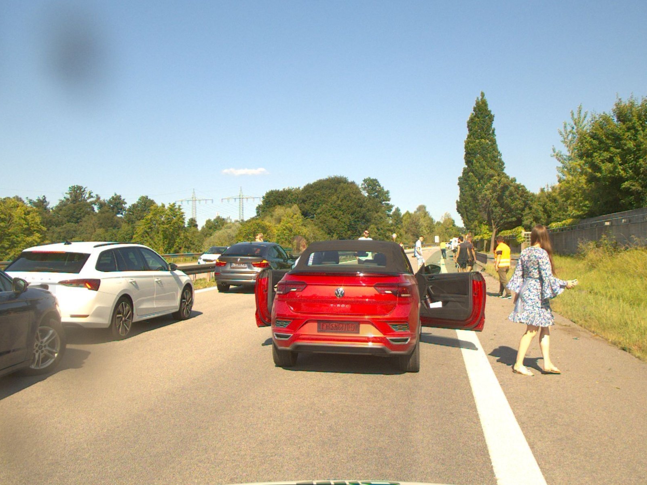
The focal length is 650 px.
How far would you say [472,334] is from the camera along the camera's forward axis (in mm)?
10945

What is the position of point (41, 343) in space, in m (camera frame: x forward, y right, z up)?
(7.37, -3.20, -1.10)

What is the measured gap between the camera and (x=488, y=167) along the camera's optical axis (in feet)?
205

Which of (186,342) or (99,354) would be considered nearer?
(99,354)

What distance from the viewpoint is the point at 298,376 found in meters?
7.33

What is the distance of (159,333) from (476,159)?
55.6 meters

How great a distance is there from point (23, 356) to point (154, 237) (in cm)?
7058

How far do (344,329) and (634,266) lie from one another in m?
16.8

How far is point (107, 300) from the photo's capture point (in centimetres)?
958

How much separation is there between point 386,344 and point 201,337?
13.3 ft

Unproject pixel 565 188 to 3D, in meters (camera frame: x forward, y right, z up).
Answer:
(39.44, 14.57, 3.08)

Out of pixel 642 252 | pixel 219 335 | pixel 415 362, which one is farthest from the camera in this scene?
pixel 642 252

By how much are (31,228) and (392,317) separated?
44.4 m

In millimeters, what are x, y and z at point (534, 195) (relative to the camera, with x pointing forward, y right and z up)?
(52891, 16983, 3661)

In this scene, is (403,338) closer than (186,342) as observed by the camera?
Yes

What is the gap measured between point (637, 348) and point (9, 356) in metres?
8.32

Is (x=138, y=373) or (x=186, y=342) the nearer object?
(x=138, y=373)

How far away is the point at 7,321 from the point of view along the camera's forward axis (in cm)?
651

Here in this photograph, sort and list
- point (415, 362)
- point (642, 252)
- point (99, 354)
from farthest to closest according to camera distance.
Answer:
point (642, 252), point (99, 354), point (415, 362)

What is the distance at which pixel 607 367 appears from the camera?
826cm

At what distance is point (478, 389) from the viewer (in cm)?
687

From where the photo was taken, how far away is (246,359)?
8.43m

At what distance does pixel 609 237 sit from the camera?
28908 millimetres
